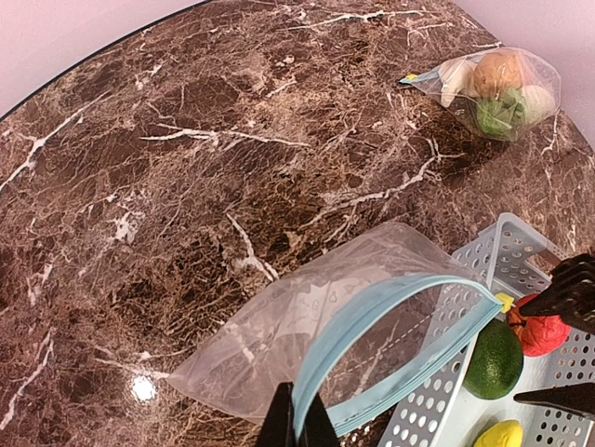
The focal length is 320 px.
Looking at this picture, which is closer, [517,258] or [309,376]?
[309,376]

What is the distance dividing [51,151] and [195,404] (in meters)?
0.291

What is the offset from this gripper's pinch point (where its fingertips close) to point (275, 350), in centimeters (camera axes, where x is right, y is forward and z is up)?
(-1.4, 15.2, -4.7)

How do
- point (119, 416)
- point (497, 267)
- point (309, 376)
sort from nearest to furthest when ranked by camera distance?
point (309, 376)
point (119, 416)
point (497, 267)

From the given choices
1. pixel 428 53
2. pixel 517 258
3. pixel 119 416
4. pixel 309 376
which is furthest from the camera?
pixel 428 53

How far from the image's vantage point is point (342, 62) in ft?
1.177

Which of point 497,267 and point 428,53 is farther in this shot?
point 428,53

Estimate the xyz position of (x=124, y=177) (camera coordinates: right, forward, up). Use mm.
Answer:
(-157, 274, 45)

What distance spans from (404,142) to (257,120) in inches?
6.39

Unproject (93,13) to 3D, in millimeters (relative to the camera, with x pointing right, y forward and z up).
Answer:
(-249, 290, 268)

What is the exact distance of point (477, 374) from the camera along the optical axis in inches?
8.19

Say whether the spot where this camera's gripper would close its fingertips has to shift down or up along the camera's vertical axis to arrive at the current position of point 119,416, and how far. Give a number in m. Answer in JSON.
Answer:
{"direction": "down", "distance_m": 0.106}

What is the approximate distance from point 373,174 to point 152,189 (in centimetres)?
21.3

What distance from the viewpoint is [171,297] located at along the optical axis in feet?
0.809

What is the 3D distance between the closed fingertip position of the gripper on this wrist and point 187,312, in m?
0.176

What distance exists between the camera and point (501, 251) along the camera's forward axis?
0.824ft

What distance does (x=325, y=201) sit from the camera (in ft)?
0.961

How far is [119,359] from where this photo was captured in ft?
0.732

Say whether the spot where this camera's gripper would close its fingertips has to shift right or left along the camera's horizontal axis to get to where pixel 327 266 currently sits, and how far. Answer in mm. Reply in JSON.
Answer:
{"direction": "right", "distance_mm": 30}

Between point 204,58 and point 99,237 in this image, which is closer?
point 99,237

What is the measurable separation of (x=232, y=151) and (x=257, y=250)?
0.328ft

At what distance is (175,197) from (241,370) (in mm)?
159

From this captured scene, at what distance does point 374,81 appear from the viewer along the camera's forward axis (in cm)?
35.5

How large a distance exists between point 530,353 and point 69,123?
53.5 centimetres

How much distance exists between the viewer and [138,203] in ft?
0.879

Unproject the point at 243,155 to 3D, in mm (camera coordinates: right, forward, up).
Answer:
(-44, 297, 66)

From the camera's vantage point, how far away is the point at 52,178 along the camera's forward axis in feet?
0.861
